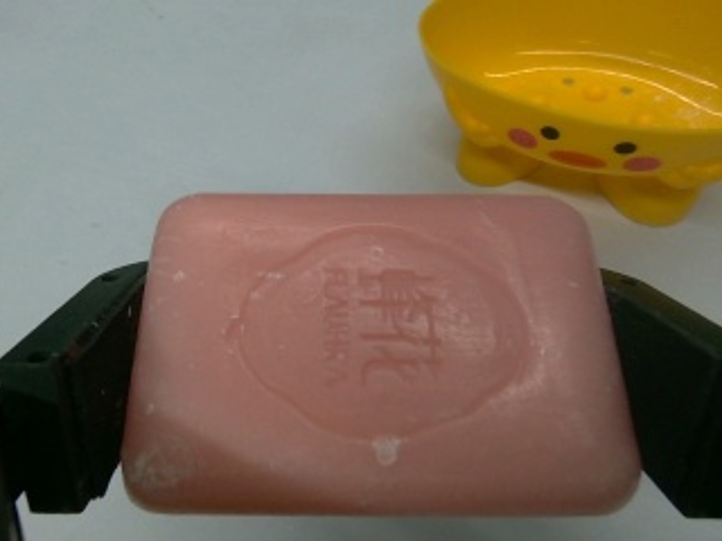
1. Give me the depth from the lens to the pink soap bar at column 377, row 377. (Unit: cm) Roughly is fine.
Approximately 7cm.
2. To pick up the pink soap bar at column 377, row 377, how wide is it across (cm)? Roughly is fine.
Approximately 5cm.
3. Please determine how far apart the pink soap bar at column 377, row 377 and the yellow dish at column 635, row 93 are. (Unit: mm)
Approximately 163mm.
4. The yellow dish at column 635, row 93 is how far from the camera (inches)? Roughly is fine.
Approximately 7in.
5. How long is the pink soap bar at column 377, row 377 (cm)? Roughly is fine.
Approximately 7cm.
